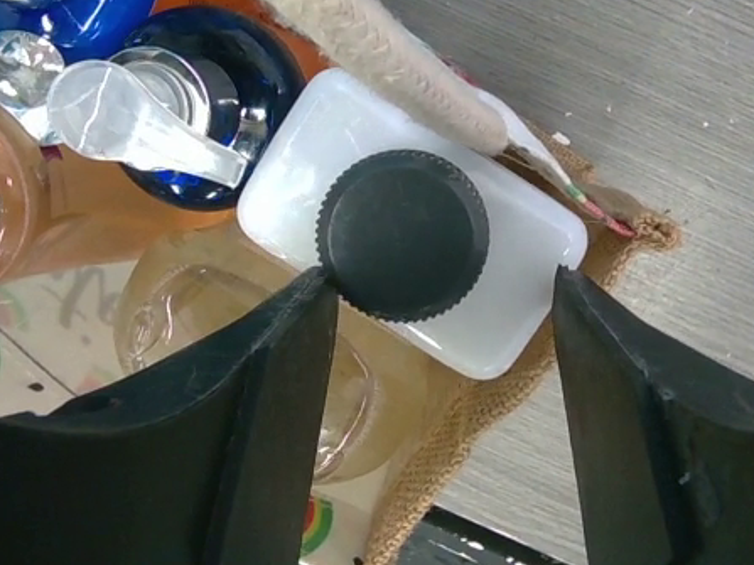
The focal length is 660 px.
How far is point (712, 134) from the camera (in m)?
0.30
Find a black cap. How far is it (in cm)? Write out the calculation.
Position in the image: (403, 218)
Endpoints: (317, 236), (488, 236)
Size in pixels = 488 - 317 = 171 px
Actual size ≈ 3.3 cm
Depth = focal length × actual size / size in pixels = 660 × 3.3 / 171 = 12.7 cm
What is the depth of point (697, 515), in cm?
6.2
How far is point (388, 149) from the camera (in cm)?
14.4
